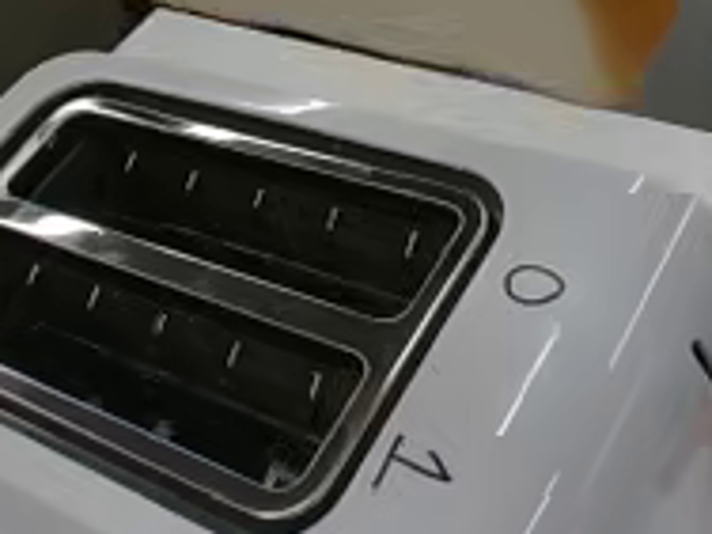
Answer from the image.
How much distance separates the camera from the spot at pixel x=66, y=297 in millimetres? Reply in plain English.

Maybe 323mm.

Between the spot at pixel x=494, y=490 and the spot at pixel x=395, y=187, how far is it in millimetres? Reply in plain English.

The distance is about 92mm.

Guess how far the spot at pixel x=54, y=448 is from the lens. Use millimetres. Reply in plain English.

I'd estimate 268mm.

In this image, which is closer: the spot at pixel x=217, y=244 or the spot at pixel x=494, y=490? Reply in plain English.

The spot at pixel x=494, y=490, I think.

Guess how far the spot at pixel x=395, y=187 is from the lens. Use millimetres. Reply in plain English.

It's roughly 297mm from the lens.

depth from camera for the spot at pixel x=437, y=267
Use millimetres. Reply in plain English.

I'd estimate 273mm.

